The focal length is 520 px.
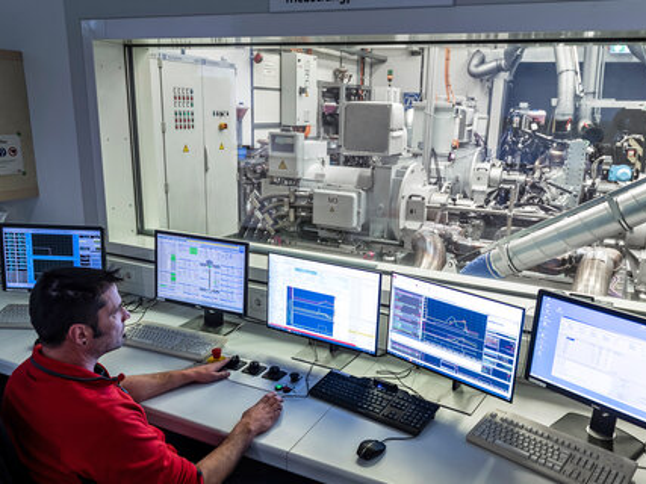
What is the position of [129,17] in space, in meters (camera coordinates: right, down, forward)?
(-0.81, -0.95, 2.28)

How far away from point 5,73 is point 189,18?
1073mm

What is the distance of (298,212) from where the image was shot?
3.40 meters

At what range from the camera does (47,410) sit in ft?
4.27

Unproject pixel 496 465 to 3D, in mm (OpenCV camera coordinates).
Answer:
(464, 595, 1333)

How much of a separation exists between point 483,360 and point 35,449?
47.9 inches

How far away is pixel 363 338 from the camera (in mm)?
1786

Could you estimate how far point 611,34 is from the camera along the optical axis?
5.00 ft

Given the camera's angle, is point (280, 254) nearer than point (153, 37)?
Yes

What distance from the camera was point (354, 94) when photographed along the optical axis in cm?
489

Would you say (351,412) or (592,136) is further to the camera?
(592,136)

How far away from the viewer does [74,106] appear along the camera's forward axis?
257 centimetres

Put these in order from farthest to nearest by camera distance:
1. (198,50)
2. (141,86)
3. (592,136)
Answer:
1. (592,136)
2. (198,50)
3. (141,86)

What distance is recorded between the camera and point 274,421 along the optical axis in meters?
1.53

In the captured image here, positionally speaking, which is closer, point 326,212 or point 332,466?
point 332,466

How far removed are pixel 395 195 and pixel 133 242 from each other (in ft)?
4.98

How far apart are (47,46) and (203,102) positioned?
33.2 inches

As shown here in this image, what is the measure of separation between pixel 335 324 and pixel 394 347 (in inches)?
9.0

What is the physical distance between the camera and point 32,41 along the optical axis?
260 cm

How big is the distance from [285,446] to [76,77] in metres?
2.00

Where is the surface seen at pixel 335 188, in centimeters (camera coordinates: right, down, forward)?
(8, -33, 320)

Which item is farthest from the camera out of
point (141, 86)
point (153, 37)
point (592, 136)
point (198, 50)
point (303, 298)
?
point (592, 136)

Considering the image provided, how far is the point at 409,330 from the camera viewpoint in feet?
5.57
